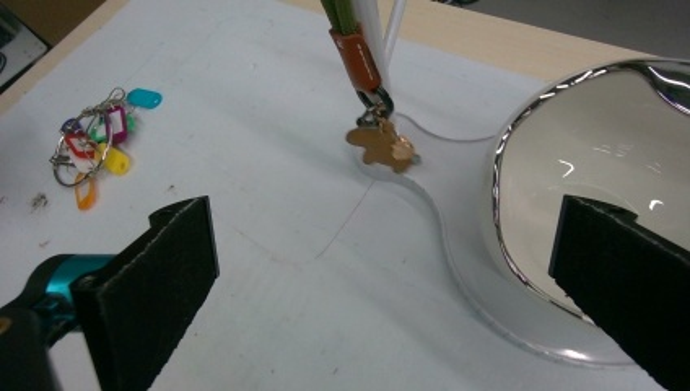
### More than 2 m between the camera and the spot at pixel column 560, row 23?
no

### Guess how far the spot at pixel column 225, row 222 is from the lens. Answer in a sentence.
Measured from the camera, the spot at pixel column 225, row 222 is 0.30 m away.

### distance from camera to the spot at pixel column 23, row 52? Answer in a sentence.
The distance from the camera to the spot at pixel column 23, row 52 is 1.62 m.

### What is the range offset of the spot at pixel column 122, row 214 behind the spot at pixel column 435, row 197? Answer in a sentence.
With the spot at pixel column 435, row 197 set to zero depth, the spot at pixel column 122, row 214 sits at 0.08 m.

